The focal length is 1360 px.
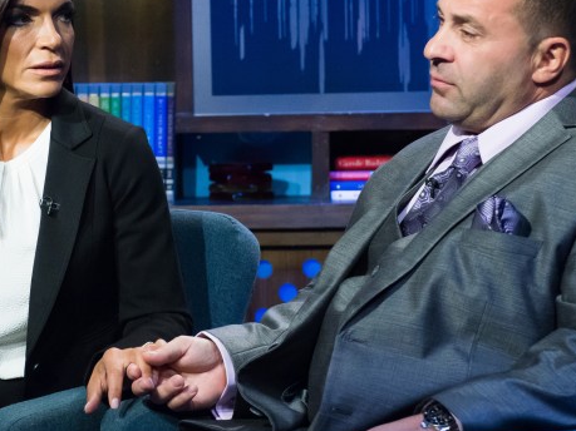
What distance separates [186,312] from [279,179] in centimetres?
156

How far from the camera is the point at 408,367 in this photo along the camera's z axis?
1888 millimetres

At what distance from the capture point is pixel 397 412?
1885 millimetres

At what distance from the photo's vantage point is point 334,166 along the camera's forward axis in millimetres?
3830

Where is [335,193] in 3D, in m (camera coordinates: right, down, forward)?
(0.13, -0.06, 3.65)

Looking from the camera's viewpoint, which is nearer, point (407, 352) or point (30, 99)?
point (407, 352)

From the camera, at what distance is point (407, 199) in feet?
7.22

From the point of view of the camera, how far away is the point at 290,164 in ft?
12.8

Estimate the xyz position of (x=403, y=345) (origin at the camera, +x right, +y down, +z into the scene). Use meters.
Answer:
(0.16, 0.18, 1.92)

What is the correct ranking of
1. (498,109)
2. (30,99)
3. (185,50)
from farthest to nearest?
(185,50) → (30,99) → (498,109)

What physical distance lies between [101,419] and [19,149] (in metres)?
0.57

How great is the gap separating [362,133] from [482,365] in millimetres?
2049

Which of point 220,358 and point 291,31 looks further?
point 291,31

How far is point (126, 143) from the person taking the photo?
8.09 feet

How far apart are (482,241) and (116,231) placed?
0.77 m

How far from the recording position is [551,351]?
178 cm

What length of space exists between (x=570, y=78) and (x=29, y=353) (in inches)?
39.4

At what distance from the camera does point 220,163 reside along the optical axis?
3.82 m

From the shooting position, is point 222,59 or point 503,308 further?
point 222,59

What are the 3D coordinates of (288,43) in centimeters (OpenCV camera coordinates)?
(0, -47, 371)

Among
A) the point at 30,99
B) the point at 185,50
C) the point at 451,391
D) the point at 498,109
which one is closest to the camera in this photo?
the point at 451,391

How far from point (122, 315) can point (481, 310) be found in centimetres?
74

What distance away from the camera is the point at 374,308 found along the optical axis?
1.96 m
